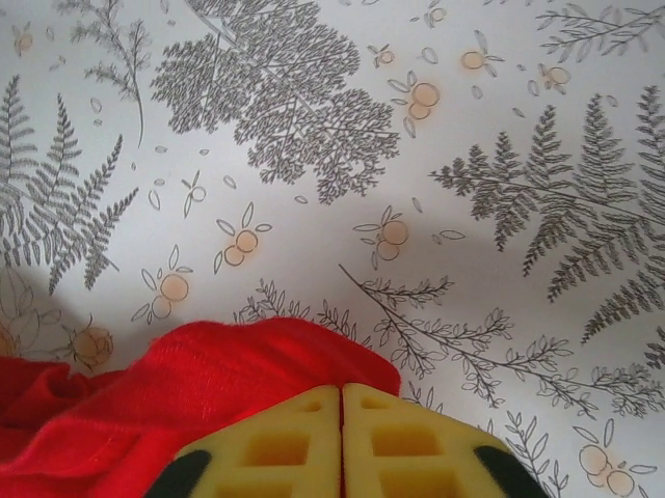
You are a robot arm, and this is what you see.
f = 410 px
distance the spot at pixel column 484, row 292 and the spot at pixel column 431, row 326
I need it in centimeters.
~2.4 centimeters

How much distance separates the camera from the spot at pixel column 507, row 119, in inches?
It's 6.3 inches away.

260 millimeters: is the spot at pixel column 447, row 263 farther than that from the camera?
No.

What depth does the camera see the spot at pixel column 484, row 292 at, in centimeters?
Estimated at 15.2 centimeters.

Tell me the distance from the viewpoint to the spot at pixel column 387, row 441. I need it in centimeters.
Roughly 7.2 centimeters from the viewpoint.

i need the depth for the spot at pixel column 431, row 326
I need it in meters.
That's 0.153 meters.

